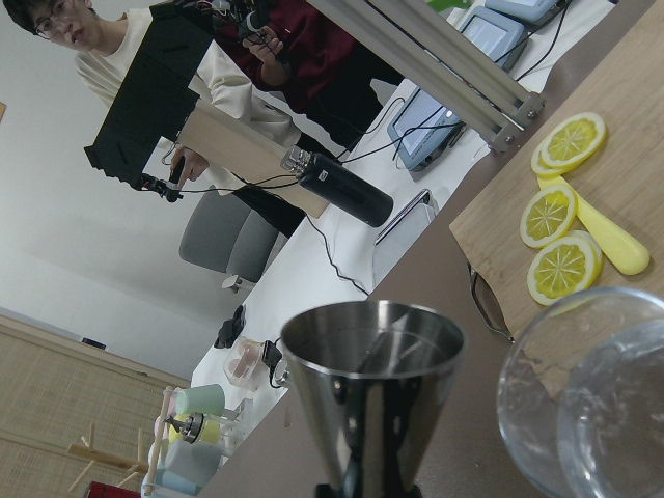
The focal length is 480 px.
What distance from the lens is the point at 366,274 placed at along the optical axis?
91.1 centimetres

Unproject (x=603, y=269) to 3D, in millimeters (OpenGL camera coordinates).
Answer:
(199, -13, -355)

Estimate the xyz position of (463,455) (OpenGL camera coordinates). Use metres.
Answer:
(0.110, -0.172, -0.406)

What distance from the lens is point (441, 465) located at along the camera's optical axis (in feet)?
1.380

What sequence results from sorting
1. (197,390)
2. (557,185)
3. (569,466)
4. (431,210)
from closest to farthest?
(569,466)
(557,185)
(431,210)
(197,390)

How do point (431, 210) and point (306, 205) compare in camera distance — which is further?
point (306, 205)

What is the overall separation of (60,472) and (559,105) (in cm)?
191.9

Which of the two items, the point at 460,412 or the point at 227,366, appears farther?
the point at 227,366

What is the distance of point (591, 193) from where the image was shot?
39.6 centimetres

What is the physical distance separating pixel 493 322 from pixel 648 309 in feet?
1.031

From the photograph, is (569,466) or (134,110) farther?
(134,110)

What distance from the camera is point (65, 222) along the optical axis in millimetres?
2513

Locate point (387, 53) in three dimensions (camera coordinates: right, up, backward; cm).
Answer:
(5.4, 19.4, -47.3)

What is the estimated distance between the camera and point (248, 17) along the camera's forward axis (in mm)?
1094

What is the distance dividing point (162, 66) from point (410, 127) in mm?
540

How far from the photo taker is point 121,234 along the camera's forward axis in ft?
8.514

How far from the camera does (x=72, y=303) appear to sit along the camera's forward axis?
8.942 feet

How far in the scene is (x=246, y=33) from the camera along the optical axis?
1.141 metres

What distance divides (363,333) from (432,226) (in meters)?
0.413

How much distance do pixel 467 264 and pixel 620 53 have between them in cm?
23.9

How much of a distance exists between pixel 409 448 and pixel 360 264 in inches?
31.01

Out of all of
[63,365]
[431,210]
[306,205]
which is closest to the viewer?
[431,210]

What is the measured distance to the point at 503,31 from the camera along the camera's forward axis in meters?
0.821
